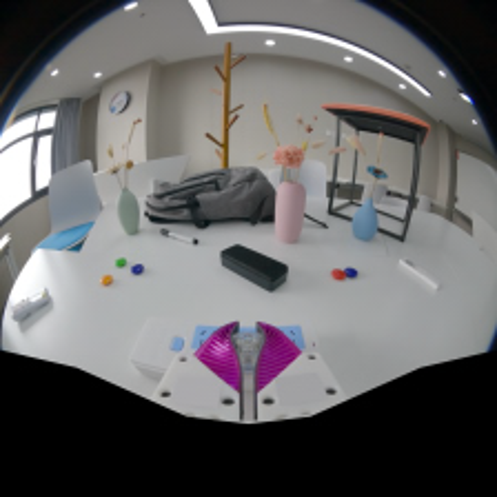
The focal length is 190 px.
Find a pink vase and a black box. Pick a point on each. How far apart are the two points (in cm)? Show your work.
Pink vase: at (291, 198), depth: about 45.1 cm
Black box: at (260, 269), depth: about 33.5 cm
Offset across the image: about 17.7 cm
Depth offset = 45.1 - 33.5 = 11.6 cm
Total distance = sqrt(offset across the image^2 + depth offset^2) = sqrt(17.7^2 + 11.6^2) = 21.2 cm
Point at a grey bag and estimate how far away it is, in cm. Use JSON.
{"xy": [245, 194], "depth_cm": 58.9}
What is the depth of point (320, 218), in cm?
70.7
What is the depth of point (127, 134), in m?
1.896
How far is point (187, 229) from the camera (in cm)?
57.9
